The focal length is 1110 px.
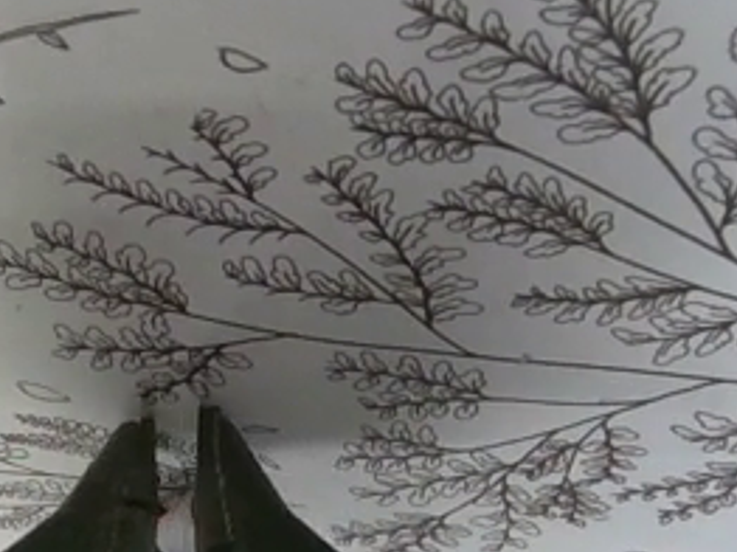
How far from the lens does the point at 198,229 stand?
11.7 centimetres

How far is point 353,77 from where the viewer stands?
3.96 inches

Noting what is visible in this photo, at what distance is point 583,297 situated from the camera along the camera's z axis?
12.0 centimetres

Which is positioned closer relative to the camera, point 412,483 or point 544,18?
point 544,18

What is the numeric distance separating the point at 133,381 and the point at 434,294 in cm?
4.2

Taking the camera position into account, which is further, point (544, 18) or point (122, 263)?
point (122, 263)

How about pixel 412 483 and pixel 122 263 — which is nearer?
pixel 122 263

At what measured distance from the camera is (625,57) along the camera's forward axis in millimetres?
97

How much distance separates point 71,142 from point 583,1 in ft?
0.164

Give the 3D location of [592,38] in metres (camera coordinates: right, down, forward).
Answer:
(0.018, -0.020, 0.096)

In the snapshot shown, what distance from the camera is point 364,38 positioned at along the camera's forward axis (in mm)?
97

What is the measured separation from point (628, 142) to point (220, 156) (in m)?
0.038

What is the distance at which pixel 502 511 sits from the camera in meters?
0.155

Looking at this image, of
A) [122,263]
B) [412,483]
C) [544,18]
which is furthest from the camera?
[412,483]

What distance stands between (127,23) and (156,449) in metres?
0.070

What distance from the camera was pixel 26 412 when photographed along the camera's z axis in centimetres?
14.7

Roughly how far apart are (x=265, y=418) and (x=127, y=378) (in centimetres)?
1.9

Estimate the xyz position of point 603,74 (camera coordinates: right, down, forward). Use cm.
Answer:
(1.9, -1.7, 9.9)

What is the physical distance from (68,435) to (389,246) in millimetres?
61

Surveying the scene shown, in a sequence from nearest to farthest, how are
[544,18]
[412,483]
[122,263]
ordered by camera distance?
[544,18] → [122,263] → [412,483]

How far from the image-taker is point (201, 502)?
14.1 centimetres

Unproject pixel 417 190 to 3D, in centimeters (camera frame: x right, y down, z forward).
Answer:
(0.4, -0.8, 11.0)

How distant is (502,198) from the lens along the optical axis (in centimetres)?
11.1
